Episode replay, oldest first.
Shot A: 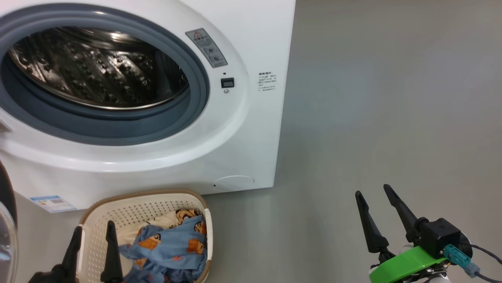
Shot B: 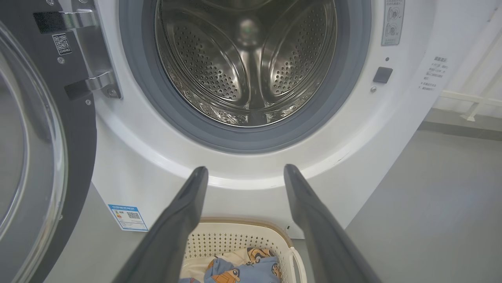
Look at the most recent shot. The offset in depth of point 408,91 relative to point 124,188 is -10.6 cm.
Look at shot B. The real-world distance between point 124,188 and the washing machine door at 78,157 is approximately 16.8 cm.
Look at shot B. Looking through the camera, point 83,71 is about 22.1 cm away.
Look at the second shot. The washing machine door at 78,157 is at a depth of 23.0 cm.
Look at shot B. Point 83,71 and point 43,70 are 4.7 cm apart.
